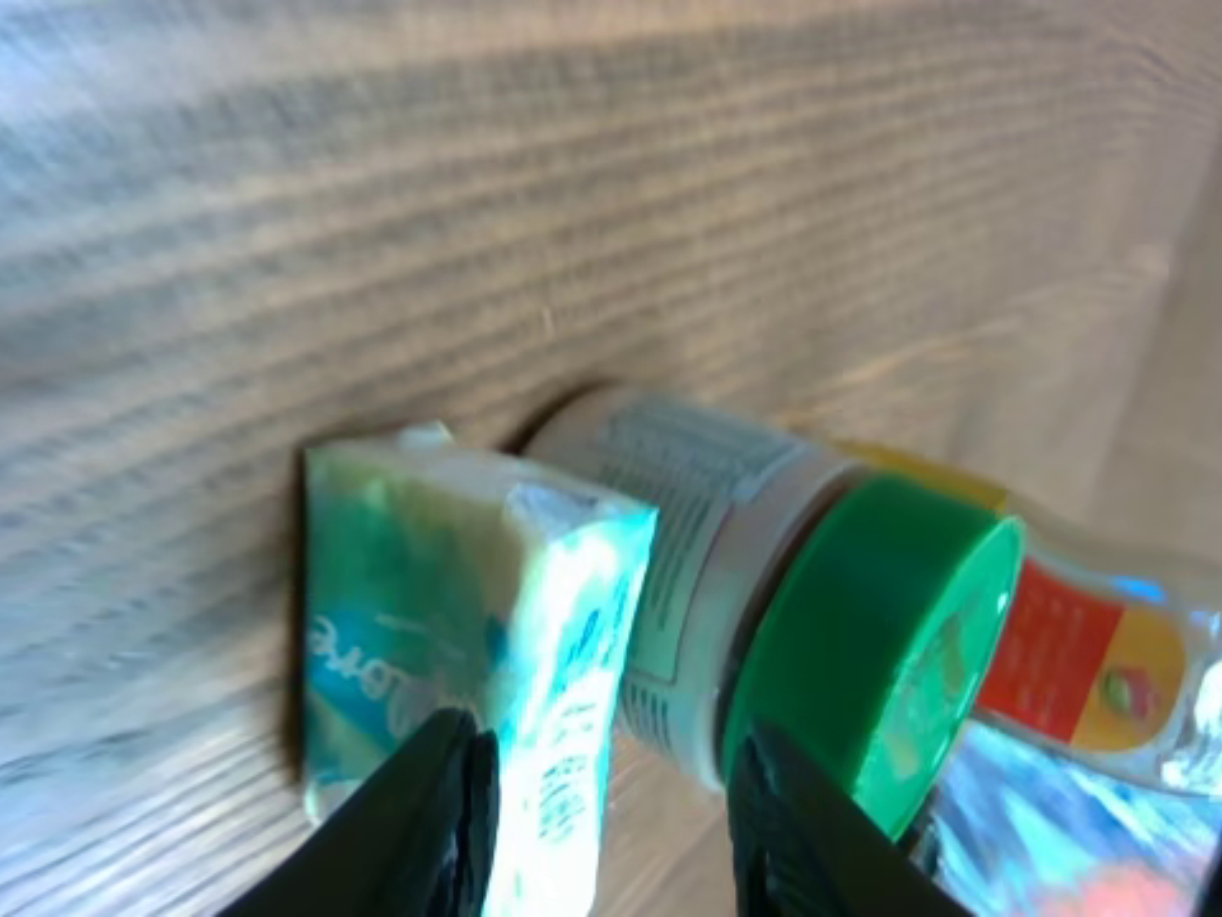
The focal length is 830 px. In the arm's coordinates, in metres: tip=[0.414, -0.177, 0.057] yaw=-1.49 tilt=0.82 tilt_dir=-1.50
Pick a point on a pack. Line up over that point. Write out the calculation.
Pack: at (462, 612)
Where the gripper would land: (438, 641)
Offset right in the picture ≈ 0.003 m
Offset up in the picture ≈ 0.004 m
Picture right, in the arm's axes = (cos(yaw), sin(yaw)) = (cos(-1.49), sin(-1.49)) = (0.081, -0.997)
Picture up, in the arm's axes = (-sin(yaw), cos(yaw)) = (0.997, 0.081)
Move = offset right * picture right + offset up * picture up = 0.003 * (0.081, -0.997) + 0.004 * (0.997, 0.081) = (0.004, -0.003) m
Goal = tip + move = (0.414, -0.177) + (0.004, -0.003) = (0.418, -0.180) m
Distance to move = sqrt(0.004^2 + (-0.003)^2) = 0.005 m
Lined up already (within 0.02 m)? 0.005 < 0.02, so yes
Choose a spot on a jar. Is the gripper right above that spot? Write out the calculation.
Jar: at (805, 648)
Where the gripper would land: (438, 641)
Offset right in the picture ≈ 0.041 m
Offset up in the picture ≈ -0.006 m
Picture right, in the arm's axes = (cos(yaw), sin(yaw)) = (cos(-1.49), sin(-1.49)) = (0.081, -0.997)
Picture up, in the arm's axes = (-sin(yaw), cos(yaw)) = (0.997, 0.081)
Move = offset right * picture right + offset up * picture up = 0.041 * (0.081, -0.997) + (-0.006) * (0.997, 0.081) = (-0.003, -0.041) m
Goal = tip + move = (0.414, -0.177) + (-0.003, -0.041) = (0.411, -0.218) m
Distance to move = sqrt((-0.003)^2 + (-0.041)^2) = 0.041 m
Lined up (within 0.02 m)? 0.041 >= 0.02, so no
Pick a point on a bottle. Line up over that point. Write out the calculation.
Bottle: at (1108, 676)
Where the gripper would land: (438, 641)
Offset right in the picture ≈ 0.141 m
Offset up in the picture ≈ -0.058 m
Picture right, in the arm's axes = (cos(yaw), sin(yaw)) = (cos(-1.49), sin(-1.49)) = (0.081, -0.997)
Picture up, in the arm's axes = (-sin(yaw), cos(yaw)) = (0.997, 0.081)
Move = offset right * picture right + offset up * picture up = 0.141 * (0.081, -0.997) + (-0.058) * (0.997, 0.081) = (-0.046, -0.145) m
Goal = tip + move = (0.414, -0.177) + (-0.046, -0.145) = (0.368, -0.322) m
Distance to move = sqrt((-0.046)^2 + (-0.145)^2) = 0.152 m
Lined up already (within 0.02 m)? 0.152 >= 0.02, so no
